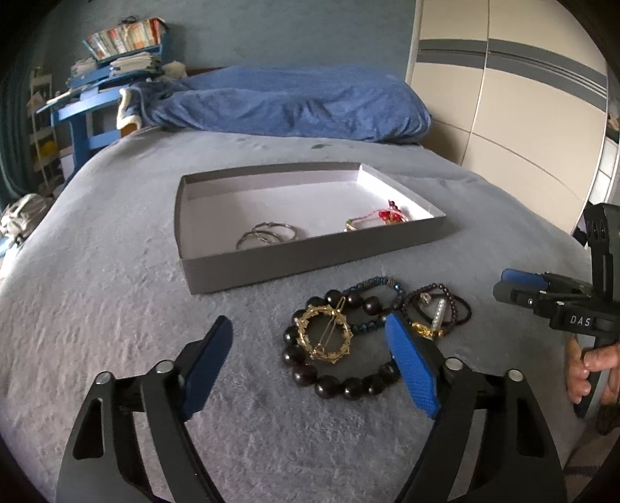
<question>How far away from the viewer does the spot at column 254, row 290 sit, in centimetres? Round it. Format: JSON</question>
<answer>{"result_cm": 18}</answer>
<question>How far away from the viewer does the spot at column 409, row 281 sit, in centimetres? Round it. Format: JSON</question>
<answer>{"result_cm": 21}</answer>
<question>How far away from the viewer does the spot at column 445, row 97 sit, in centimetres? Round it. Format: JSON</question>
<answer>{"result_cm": 125}</answer>
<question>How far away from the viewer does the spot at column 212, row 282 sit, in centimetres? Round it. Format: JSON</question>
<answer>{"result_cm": 16}</answer>
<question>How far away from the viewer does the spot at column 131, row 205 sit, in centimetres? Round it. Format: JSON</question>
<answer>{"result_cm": 27}</answer>
